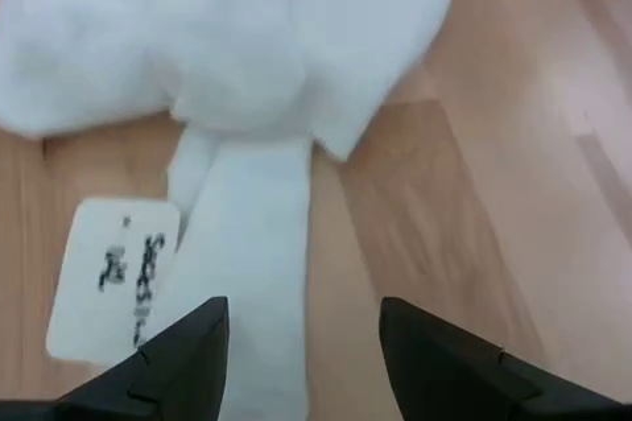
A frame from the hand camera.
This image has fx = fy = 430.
Prompt: In the image, which vertical direction moves the gripper away from the white sock @ (238, 172)?
Response: down

Prompt: Which sideways direction is away from the paper tag @ (111, 280) for the gripper, left or right?
Response: right

Prompt: Would a rightward motion of the gripper carry it away from the white sock @ (238, 172)?
Response: yes

Prompt: To reach the white sock @ (238, 172), which vertical direction in the picture must the paper tag @ (111, 280) travel?
Response: up

Prompt: Is 0.04 m of forward travel enough to carry the fingertips beyond the point where they line up with the paper tag @ (111, 280)?
Response: yes

